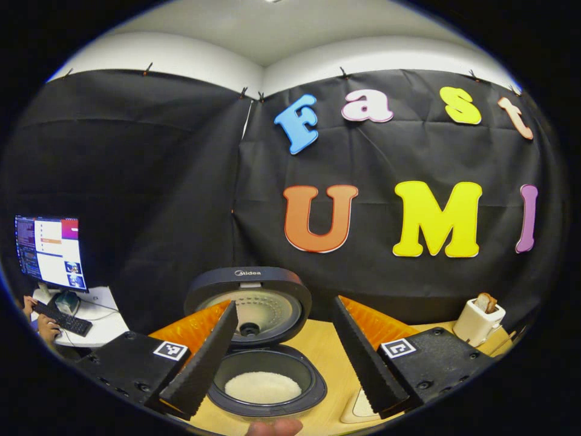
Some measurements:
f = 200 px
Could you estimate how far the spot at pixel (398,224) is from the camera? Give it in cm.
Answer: The depth is 56.6 cm.
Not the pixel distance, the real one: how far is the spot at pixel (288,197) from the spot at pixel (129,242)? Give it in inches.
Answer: Around 30.0 in.
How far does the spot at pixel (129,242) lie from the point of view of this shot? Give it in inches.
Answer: 24.8 in or so.
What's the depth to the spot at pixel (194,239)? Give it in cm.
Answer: 78.9 cm or so.
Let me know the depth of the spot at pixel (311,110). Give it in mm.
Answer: Somewhere near 744 mm.
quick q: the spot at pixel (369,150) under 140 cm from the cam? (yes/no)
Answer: Yes.
